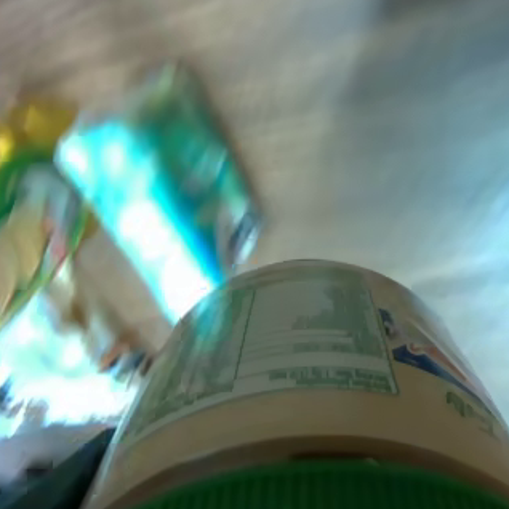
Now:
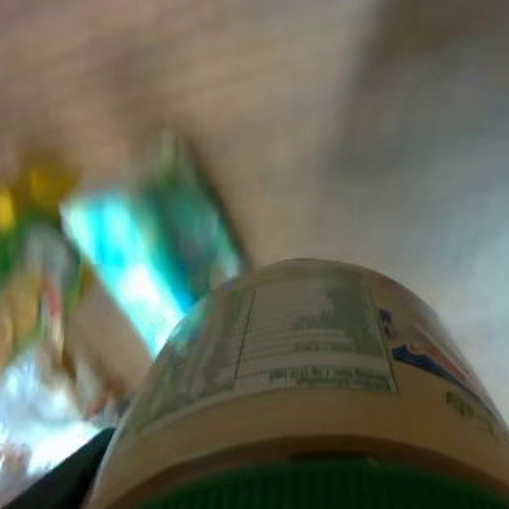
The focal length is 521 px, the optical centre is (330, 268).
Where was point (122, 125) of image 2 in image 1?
[119, 56]
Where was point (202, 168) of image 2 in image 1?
[204, 102]
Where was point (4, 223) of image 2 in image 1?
[0, 159]
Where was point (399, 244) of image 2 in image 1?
[413, 178]
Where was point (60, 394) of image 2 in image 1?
[72, 343]
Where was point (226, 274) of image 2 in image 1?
[233, 213]
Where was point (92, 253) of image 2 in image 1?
[89, 189]
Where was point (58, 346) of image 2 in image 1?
[67, 293]
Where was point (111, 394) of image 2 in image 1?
[125, 348]
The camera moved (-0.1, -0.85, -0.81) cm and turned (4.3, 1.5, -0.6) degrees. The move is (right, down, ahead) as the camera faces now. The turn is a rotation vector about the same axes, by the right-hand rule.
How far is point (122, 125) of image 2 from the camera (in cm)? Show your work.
In image 1: (119, 56)
Lens distortion: small
Corrected for the turn = (119, 56) rotated by (-4.3, -1.5, 0.6) degrees = (111, 96)
Parallax in y = 96 - 125 = -29 px
Pixels from centre = 96 - 268 = -172 px
Depth = (focal length × move down - pixels from centre × move ahead) / parallax = (521 × (-0.85) - (-172) × (-0.81)) / (-29) = (-442.85 - 139.32) / (-29) = -582.17 / (-29) = 20.1 cm
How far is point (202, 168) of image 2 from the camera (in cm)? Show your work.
In image 1: (204, 102)
Lens distortion: small
Corrected for the turn = (204, 102) rotated by (-4.3, -1.5, 0.6) degrees = (194, 142)
Parallax in y = 142 - 168 = -26 px
Pixels from centre = 142 - 268 = -126 px
Depth = (focal length × move down - pixels from centre × move ahead) / parallax = (521 × (-0.85) - (-126) × (-0.81)) / (-26) = (-442.85 - 102.06) / (-26) = -544.91 / (-26) = 21.0 cm
